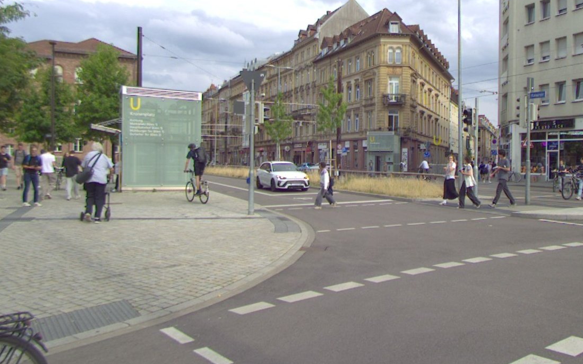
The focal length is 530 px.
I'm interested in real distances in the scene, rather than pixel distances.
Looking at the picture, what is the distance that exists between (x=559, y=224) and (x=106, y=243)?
9.93 meters

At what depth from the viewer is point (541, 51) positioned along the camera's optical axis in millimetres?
37540

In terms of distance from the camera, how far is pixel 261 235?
36.7 ft

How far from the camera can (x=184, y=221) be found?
43.5 feet

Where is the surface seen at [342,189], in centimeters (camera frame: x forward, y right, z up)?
(2489, 242, -35)

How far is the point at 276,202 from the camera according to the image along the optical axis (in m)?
19.9

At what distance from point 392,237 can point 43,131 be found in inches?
1466

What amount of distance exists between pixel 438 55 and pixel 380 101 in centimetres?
2322

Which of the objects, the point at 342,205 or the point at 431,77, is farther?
the point at 431,77

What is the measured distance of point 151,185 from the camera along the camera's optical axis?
23840 mm

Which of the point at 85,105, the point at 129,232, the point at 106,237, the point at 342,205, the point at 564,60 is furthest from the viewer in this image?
the point at 564,60

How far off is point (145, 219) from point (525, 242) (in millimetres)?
8776

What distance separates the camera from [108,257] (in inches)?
333

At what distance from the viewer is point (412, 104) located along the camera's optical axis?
193 ft

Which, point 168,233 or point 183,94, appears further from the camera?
point 183,94

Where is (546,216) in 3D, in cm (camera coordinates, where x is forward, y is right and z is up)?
(1351, 675, -89)

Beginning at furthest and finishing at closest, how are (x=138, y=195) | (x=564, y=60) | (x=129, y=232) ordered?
(x=564, y=60) > (x=138, y=195) > (x=129, y=232)

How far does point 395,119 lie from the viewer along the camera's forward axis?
65.5m

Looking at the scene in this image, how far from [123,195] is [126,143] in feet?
7.32

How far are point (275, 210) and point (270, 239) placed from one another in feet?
20.7

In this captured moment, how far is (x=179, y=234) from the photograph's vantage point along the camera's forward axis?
10.9 meters

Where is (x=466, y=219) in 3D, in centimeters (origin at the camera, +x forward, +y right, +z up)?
(1358, 459, -96)

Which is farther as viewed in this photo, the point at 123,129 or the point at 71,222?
the point at 123,129
